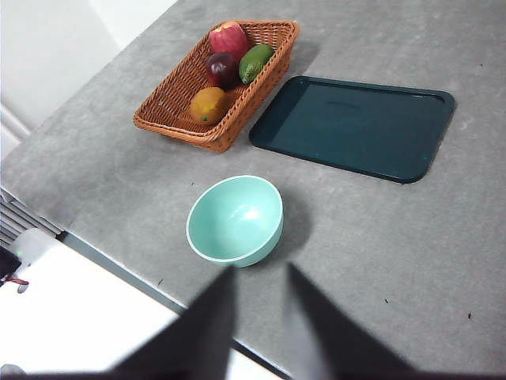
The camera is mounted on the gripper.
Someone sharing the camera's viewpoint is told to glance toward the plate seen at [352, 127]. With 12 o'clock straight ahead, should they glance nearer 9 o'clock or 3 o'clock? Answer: 3 o'clock
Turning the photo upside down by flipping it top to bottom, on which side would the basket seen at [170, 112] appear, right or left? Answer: left
